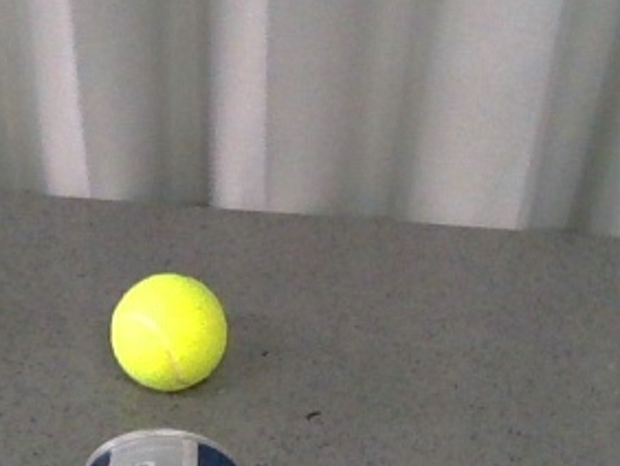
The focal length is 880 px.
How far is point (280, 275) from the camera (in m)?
0.642
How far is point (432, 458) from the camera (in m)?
0.484
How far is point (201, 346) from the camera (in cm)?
51.0
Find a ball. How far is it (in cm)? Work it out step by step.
Location: (168, 322)
Edges: (127, 373), (209, 291)
Size in the image = √((209 − 127)² + (373 − 291)²) = 116 px
Actual size ≈ 6.8 cm
Depth = focal length × actual size / size in the image = 880 × 6.8 / 116 = 51.6 cm
